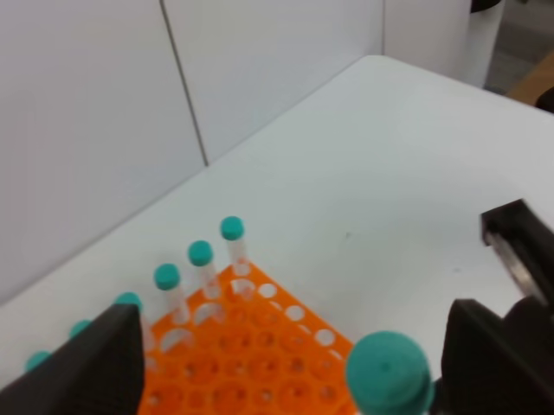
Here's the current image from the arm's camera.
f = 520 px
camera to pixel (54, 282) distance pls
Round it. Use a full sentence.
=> Along the camera's viewing axis, pixel (54, 282) is 0.59m out.
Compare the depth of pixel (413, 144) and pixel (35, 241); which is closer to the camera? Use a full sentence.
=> Between pixel (413, 144) and pixel (35, 241), the one that comes first in depth is pixel (35, 241).
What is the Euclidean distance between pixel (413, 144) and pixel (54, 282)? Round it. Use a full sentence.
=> From pixel (413, 144) to pixel (54, 282) it is 0.48m.
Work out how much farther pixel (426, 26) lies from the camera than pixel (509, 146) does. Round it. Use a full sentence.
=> The distance from the camera to pixel (426, 26) exceeds that to pixel (509, 146) by 0.30m.
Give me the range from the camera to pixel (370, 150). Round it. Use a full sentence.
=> The range from the camera to pixel (370, 150) is 0.71m.
